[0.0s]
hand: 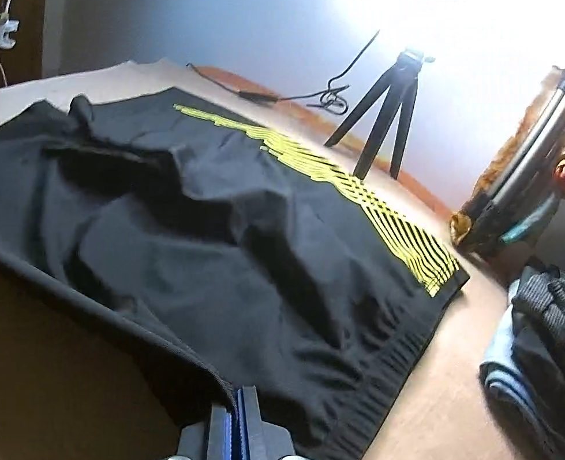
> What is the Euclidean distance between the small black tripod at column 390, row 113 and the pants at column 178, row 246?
About 12.3 in
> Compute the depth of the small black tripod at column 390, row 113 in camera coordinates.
About 16.3 in
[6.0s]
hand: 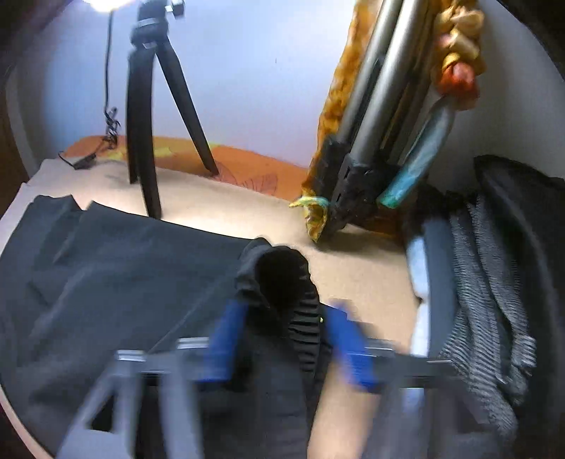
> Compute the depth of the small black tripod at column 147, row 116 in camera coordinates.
About 4.8 in
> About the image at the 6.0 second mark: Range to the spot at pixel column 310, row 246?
About 7.0 in
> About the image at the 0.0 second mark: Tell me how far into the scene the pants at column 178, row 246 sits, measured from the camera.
About 9.6 in
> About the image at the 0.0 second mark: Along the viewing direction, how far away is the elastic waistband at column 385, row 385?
About 7.8 in
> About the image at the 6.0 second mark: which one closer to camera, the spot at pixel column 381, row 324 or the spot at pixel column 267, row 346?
The spot at pixel column 267, row 346
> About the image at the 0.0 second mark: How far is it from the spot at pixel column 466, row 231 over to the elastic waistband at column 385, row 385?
About 11.1 in
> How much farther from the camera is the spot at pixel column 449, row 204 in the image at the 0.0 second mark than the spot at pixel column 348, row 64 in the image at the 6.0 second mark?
15.0 in
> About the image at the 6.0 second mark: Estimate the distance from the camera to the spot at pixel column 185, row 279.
About 5.5 in
